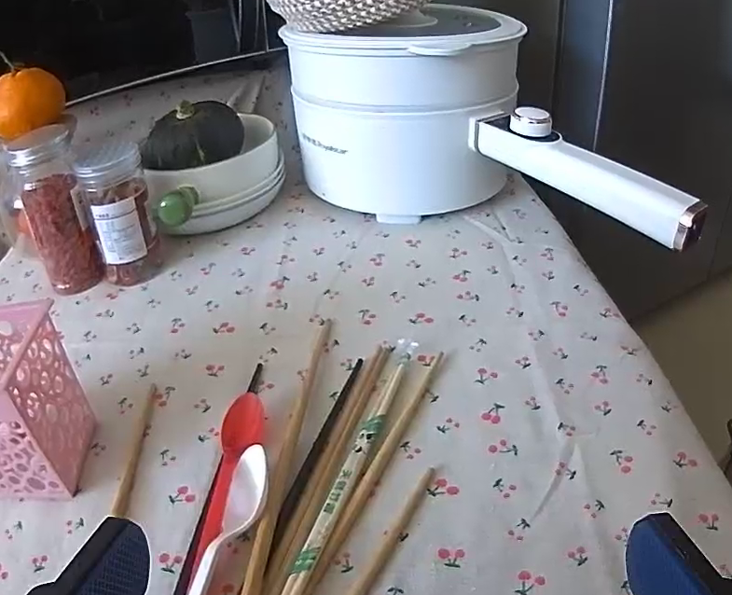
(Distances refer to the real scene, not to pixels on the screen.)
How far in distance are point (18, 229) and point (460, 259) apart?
19.04 inches

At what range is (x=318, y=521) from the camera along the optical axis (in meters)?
0.284

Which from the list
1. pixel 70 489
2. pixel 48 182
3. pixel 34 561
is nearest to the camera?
pixel 34 561

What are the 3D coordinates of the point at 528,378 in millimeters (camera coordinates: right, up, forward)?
(109, -53, 373)

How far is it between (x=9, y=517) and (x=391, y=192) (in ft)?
1.334

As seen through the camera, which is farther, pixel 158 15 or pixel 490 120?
pixel 158 15

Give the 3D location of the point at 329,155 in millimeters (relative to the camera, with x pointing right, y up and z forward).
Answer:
(-34, 131, 518)

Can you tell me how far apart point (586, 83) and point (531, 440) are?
423mm

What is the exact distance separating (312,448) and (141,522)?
0.112 meters

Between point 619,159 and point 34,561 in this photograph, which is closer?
point 34,561

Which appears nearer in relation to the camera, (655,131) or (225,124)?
(225,124)

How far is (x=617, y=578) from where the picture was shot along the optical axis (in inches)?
9.62

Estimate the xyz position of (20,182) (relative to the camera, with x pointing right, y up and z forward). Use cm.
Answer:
(-29.1, 10.4, 41.7)

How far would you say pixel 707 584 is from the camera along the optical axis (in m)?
0.072

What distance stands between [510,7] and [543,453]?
1.765 feet

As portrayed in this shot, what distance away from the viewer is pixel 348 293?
462 mm

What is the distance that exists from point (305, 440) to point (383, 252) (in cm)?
21.6

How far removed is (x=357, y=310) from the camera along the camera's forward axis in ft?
1.456

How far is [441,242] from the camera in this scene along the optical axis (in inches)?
20.34

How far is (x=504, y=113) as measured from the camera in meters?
0.496

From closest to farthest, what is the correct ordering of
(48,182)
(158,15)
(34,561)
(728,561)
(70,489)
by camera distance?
(728,561)
(34,561)
(70,489)
(48,182)
(158,15)

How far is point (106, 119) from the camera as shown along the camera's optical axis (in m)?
0.649

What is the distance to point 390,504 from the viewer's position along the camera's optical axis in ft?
0.981
